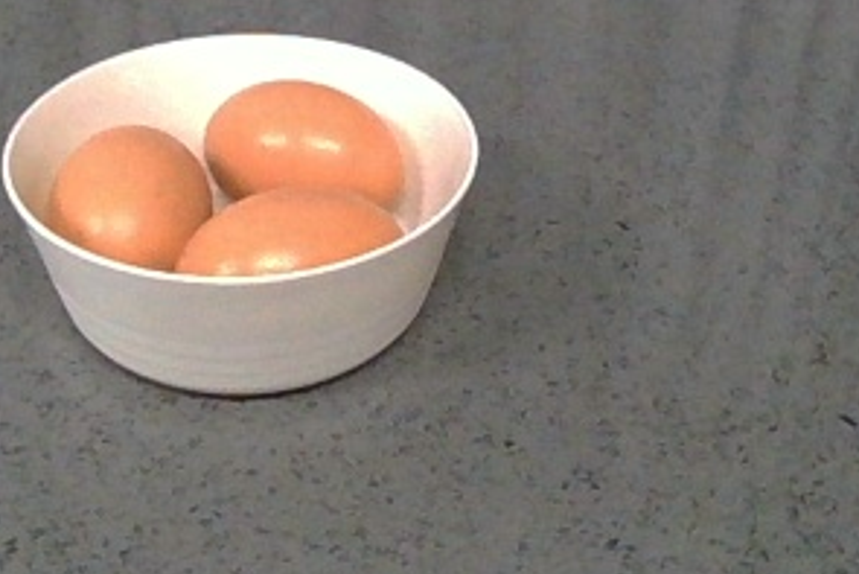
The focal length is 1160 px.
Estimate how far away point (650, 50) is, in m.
0.453
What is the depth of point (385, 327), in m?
0.280
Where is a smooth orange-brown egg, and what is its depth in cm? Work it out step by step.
Pixel: (278, 231)
Endpoints: (187, 244), (389, 215)
Size in the image = √((389 − 187)² + (244 − 215)²) = 204 px
Physical size ≈ 4.8 cm
Depth = focal length × physical size ÷ size in the image = 1160 × 4.8 ÷ 204 = 27.3 cm
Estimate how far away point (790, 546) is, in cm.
24.3
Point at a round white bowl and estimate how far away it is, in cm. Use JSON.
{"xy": [304, 327], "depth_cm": 25.9}
